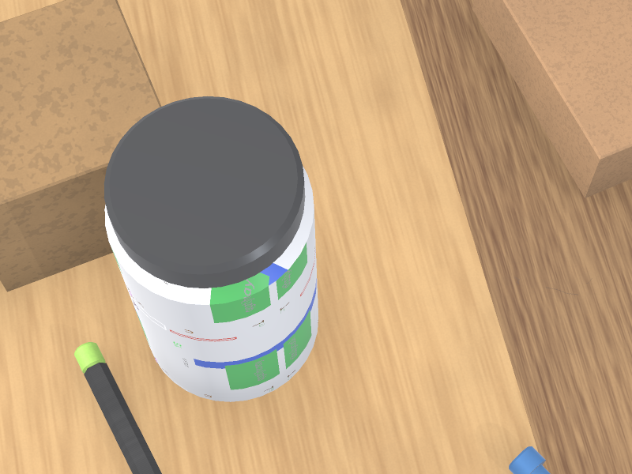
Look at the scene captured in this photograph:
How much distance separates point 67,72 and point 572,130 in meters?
0.203

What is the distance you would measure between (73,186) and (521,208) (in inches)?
7.35

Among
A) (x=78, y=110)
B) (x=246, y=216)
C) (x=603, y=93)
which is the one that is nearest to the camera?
(x=246, y=216)

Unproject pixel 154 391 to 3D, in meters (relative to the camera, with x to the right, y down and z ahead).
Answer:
(-0.064, 0.061, 0.506)

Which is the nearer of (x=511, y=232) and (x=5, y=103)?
(x=5, y=103)

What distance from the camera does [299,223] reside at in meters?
0.407

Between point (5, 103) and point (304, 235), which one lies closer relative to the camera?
point (304, 235)

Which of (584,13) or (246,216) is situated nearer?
(246,216)

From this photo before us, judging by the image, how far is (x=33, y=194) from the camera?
46.6 centimetres

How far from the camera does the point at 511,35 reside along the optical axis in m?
0.547

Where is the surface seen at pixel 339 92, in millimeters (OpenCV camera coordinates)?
(10, -63, 562)

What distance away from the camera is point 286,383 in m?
0.506

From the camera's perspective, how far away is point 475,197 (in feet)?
1.775

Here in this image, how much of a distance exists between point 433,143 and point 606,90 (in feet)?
0.250

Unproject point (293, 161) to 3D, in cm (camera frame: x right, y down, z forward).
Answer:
(-0.7, -2.4, 40.5)

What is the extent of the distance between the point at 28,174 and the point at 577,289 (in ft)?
0.730

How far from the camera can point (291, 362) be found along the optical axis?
19.15 inches

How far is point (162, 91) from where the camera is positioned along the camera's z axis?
56.4 cm

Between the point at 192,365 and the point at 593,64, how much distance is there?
206 millimetres

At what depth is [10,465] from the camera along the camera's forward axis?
494 millimetres

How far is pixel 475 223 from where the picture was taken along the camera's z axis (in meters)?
0.536

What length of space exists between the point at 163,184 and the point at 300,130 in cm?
16.0

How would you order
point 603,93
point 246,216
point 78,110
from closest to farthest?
1. point 246,216
2. point 78,110
3. point 603,93
